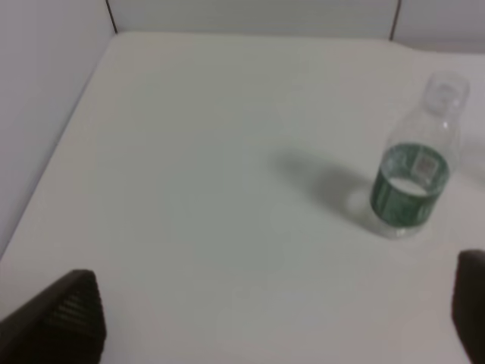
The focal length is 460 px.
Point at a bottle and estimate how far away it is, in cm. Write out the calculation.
Pixel: (420, 158)
Opposite edges: (390, 137), (452, 171)
Size in pixels = sqrt((452 - 390)**2 + (171 - 137)**2) = 71 px
True size ~ 5.5 cm
Distance = focal length * true size / size in pixels = 460 * 5.5 / 71 = 35.6 cm
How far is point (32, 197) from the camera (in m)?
0.483
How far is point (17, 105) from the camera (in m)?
0.475
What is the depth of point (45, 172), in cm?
50.9
